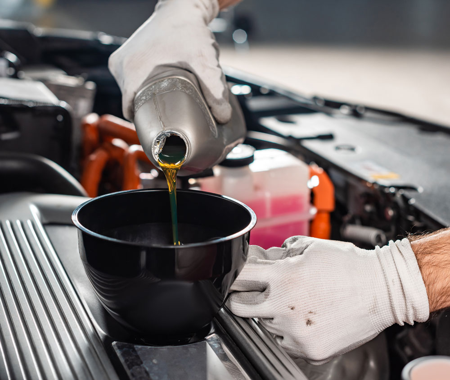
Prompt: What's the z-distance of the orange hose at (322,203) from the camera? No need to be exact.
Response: 1.04 meters

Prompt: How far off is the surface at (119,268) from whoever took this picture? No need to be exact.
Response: 0.61 meters

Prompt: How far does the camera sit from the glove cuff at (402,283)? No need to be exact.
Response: 0.73 meters

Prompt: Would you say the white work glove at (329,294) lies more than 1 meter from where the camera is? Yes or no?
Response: no

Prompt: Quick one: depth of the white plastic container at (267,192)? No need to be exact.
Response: 0.99 meters

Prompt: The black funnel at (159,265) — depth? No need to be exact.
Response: 0.60 meters

